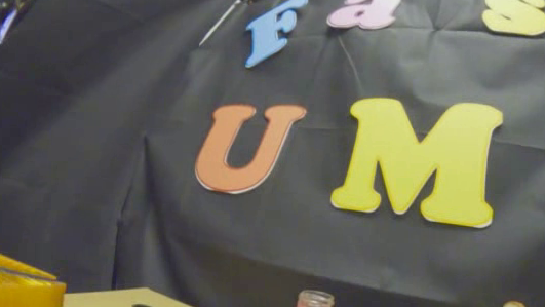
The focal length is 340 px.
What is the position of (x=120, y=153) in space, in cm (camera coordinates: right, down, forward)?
(-56.7, -3.5, 112.1)

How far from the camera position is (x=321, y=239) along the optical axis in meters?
0.722

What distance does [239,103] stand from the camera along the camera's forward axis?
1.114m

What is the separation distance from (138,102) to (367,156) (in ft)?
2.988

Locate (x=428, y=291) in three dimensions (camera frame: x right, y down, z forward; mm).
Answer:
(300, 309, 546)

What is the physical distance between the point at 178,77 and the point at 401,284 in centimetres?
124.1

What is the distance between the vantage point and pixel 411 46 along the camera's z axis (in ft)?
2.795

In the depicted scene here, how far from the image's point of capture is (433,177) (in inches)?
25.44

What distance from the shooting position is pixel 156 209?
1075 mm

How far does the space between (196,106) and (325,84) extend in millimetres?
524

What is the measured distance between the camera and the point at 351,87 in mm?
884

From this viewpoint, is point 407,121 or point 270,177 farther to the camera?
point 270,177

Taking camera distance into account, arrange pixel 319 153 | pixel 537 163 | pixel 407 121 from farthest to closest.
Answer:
pixel 319 153
pixel 407 121
pixel 537 163

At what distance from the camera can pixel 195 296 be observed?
2.896 feet

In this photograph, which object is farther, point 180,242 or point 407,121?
point 180,242

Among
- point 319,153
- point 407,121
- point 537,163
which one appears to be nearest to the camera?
point 537,163

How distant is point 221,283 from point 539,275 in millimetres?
786

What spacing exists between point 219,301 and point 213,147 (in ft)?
1.699

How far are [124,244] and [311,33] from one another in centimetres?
102.9

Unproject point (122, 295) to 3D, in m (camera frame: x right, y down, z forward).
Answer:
(-0.505, 0.426, 0.861)

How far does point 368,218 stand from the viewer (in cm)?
68.5

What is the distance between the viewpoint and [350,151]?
0.788m
